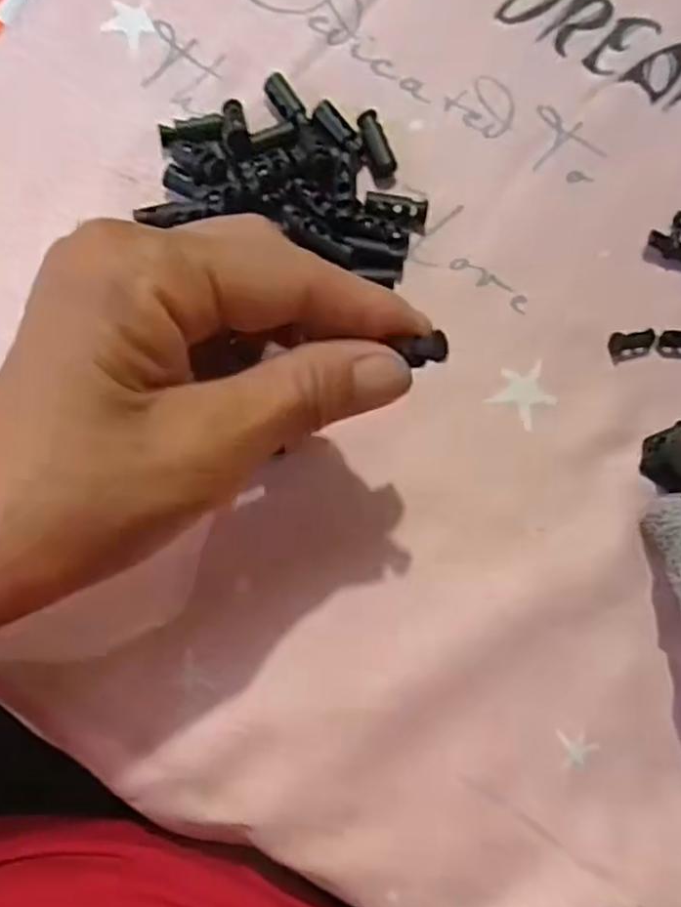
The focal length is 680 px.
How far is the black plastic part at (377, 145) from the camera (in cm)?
26.2
